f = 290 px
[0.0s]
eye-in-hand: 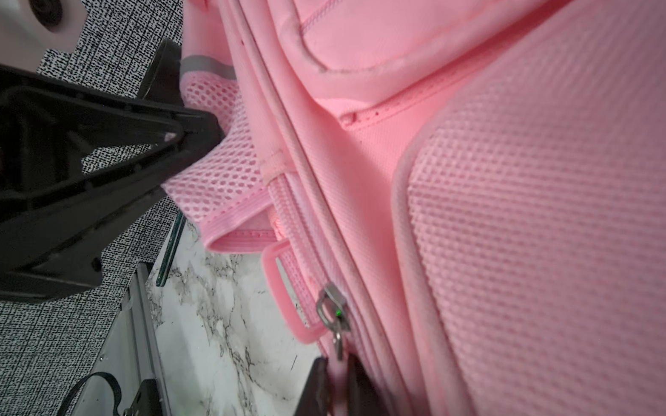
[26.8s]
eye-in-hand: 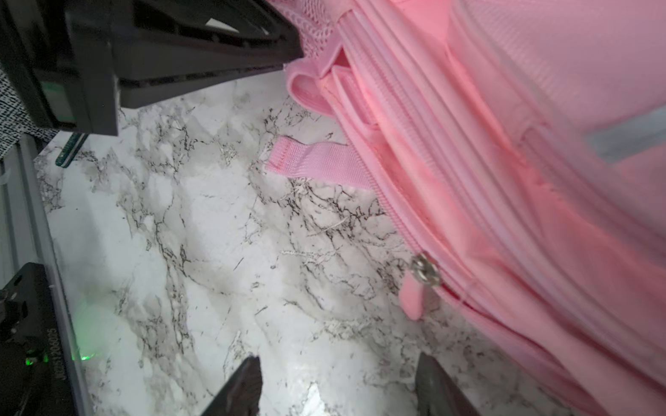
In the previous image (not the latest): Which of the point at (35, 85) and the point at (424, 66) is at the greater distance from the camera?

The point at (35, 85) is further away.

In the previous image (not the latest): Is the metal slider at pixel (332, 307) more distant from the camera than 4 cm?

Yes.

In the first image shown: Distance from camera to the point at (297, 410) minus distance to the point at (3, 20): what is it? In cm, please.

Close to -4.9 cm.

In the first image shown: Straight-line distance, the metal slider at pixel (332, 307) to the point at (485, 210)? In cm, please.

Around 4.9 cm, point to point.

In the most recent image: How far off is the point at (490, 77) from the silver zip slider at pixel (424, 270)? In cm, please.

The distance is about 7.0 cm.

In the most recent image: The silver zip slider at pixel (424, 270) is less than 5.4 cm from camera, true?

No.

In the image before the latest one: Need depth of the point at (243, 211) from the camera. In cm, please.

Depth: 11.0 cm.

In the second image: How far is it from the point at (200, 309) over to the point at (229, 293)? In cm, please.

Roughly 2.4 cm in a straight line.

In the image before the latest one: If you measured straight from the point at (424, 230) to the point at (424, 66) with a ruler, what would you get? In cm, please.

3.8 cm or so.

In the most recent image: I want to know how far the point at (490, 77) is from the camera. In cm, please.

It's about 10.1 cm away.

